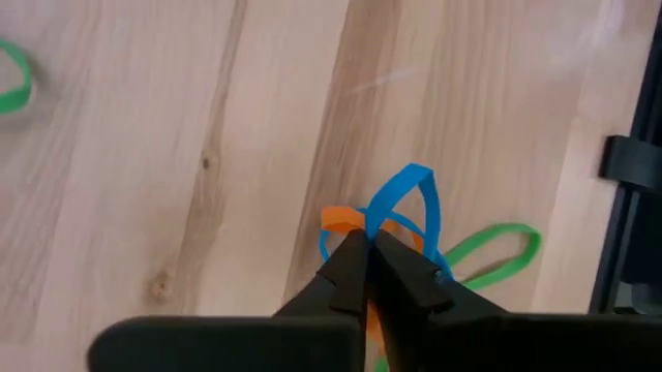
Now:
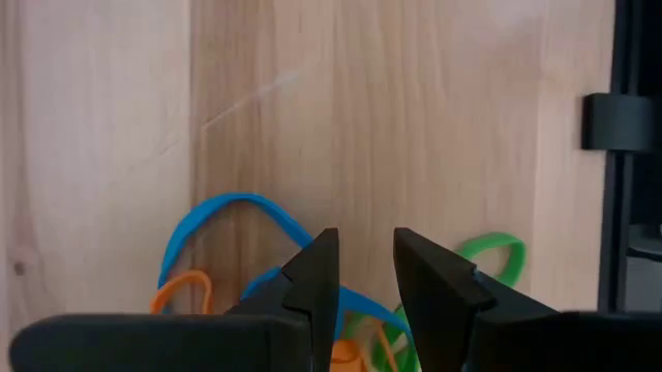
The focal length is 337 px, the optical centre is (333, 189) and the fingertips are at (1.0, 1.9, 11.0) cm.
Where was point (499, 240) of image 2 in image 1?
[521, 228]
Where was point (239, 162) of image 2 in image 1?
[354, 124]
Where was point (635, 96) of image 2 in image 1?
[650, 144]
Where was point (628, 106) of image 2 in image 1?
[643, 151]
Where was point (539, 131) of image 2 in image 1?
[567, 155]
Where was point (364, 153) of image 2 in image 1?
[438, 139]
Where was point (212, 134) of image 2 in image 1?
[341, 102]
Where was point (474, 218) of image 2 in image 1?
[505, 208]
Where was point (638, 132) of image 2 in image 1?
[648, 174]
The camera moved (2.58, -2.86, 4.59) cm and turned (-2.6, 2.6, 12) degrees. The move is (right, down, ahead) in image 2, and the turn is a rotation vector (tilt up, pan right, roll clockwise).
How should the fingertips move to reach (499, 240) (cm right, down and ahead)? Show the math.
Match in image 1: (521, 228)
Lens distortion: small
With the camera's turn undone = (521, 228) rotated by (2.6, -2.6, -12) degrees = (504, 175)
Parallax in y = 175 - 240 = -65 px
Pixels from centre = 175 - 189 = -14 px
Depth = (focal length * move down - pixels from centre * move ahead) / parallax = (337 * (-2.86) - (-14) * 4.59) / (-65) = (-963.82 - (-64.26)) / (-65) = -899.56 / (-65) = 13.8 cm
Right of the camera = (x - centre x) * depth / focal length = (499 - 333) * 13.8 / 337 = 6.8 cm
Down from the camera = (y - centre y) * depth / focal length = (240 - 189) * 13.8 / 337 = 2.1 cm
Offset = (right, down, depth) - fingertips = (6.8, 2.1, 13.8) - (1.0, 1.9, 11.0) = (5.8, 0.2, 2.8) cm
Is that point where the fingertips would close? no
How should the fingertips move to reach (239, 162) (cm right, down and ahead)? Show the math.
Match in image 1: (354, 124)
Lens distortion: small
With the camera's turn undone = (354, 124) rotated by (2.6, -2.6, -12) degrees = (323, 107)
Parallax in x = 323 - 239 = 84 px
Pixels from centre = 323 - 333 = -10 px
Depth = (focal length * move right - pixels from centre * move ahead) / parallax = (337 * 2.58 - (-10) * 4.59) / 84 = (869.46 - (-45.9)) / 84 = 915.36 / 84 = 10.9 cm
Right of the camera = (x - centre x) * depth / focal length = (239 - 333) * 10.9 / 337 = -3.0 cm
Down from the camera = (y - centre y) * depth / focal length = (162 - 189) * 10.9 / 337 = -0.9 cm
Offset = (right, down, depth) - fingertips = (-3.0, -0.9, 10.9) - (1.0, 1.9, 11.0) = (-4.0, -2.8, -0.1) cm
Is that point where the fingertips would close? no
